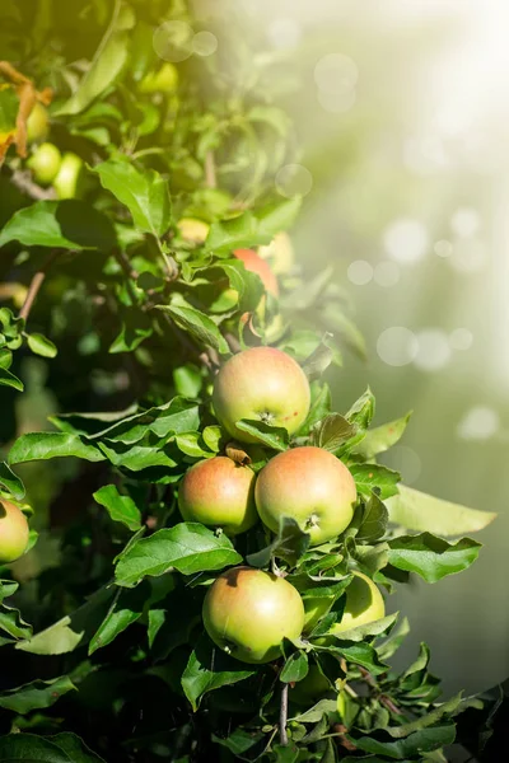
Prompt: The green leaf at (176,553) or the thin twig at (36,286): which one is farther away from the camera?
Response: The thin twig

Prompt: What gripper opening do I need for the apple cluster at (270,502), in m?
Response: Approximately 0.118 m

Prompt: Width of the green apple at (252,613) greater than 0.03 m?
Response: Yes

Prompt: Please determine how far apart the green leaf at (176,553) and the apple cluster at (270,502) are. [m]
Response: Approximately 0.076 m

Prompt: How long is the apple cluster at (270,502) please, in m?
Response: Approximately 0.209 m

